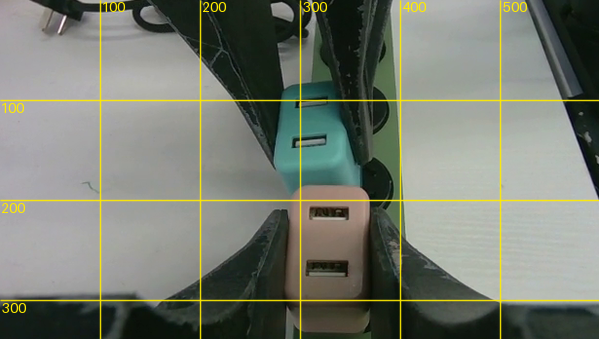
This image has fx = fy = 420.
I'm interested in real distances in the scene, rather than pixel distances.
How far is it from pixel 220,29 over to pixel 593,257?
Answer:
21.1 cm
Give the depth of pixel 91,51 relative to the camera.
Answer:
37.2 cm
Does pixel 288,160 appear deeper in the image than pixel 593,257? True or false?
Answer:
False
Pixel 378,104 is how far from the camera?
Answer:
20.9 cm
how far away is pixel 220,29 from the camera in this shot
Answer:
12.0 cm
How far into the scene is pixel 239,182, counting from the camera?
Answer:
26.6 cm
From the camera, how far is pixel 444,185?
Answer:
24.3 cm
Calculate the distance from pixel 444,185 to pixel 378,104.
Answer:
7.1 cm
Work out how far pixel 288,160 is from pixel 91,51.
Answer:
30.5 cm
